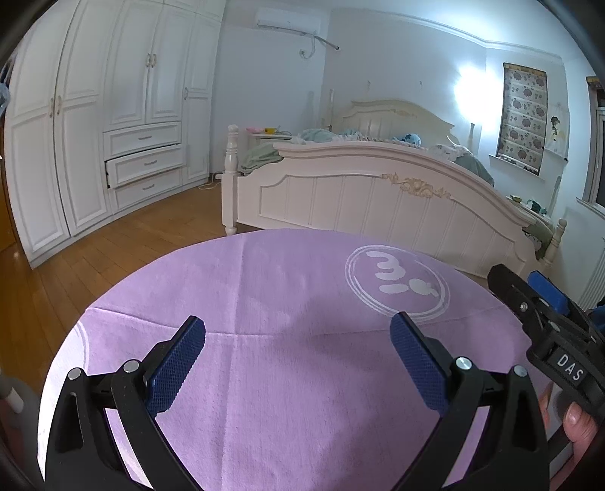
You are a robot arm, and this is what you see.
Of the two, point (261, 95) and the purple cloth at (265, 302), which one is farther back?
point (261, 95)

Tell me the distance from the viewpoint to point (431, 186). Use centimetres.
approximately 87.5 centimetres

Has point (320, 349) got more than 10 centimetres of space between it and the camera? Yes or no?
yes

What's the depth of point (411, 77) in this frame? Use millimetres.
approximately 2060 millimetres

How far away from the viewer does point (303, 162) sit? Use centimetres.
approximately 104.1 centimetres

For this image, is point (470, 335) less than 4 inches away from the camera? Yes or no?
no

